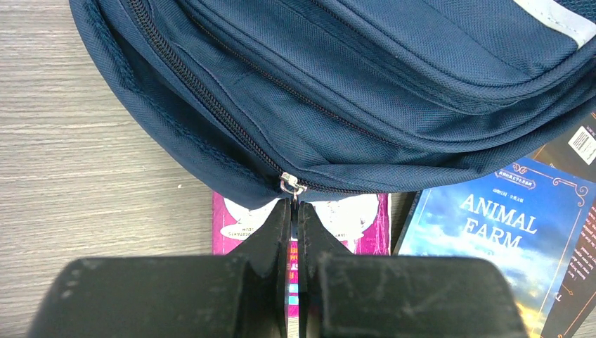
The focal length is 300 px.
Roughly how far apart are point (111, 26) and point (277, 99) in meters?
0.083

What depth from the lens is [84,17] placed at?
13.5 centimetres

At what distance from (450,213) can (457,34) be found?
0.160 m

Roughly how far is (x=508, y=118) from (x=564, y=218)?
0.191 meters

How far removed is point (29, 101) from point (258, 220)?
18.8 cm

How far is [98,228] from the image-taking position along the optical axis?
22.7cm

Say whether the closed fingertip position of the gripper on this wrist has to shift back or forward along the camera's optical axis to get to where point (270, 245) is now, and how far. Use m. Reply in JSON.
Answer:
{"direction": "back", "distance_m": 0.060}

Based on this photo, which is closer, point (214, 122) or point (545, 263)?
point (214, 122)

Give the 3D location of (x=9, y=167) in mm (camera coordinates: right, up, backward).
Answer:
(-209, 2, -217)

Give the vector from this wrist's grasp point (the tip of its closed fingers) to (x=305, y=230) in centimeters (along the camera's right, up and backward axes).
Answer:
(0.6, -0.2, 4.5)

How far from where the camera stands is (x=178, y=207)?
236 mm

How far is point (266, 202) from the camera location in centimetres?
16.0

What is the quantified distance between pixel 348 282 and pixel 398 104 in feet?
0.361

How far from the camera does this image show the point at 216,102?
0.137m

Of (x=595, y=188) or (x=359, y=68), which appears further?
(x=595, y=188)

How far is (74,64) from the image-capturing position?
0.224 m

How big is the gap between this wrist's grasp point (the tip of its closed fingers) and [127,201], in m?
0.151

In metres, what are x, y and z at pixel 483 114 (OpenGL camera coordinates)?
(0.082, 0.024, -0.133)

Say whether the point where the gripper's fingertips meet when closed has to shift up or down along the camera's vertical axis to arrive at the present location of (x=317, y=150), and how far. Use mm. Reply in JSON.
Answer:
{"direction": "up", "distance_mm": 27}

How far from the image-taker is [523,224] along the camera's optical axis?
0.252 metres

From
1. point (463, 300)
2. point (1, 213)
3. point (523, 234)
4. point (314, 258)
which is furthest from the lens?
point (523, 234)

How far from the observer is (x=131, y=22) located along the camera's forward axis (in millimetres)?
130

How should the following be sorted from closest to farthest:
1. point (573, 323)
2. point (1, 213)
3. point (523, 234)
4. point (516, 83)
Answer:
point (516, 83) < point (1, 213) < point (523, 234) < point (573, 323)

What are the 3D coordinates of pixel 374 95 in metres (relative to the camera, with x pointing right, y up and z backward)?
(0.033, 0.032, -0.132)

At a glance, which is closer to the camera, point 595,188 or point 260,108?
point 260,108

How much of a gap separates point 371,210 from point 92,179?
8.20 inches

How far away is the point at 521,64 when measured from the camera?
0.123 meters
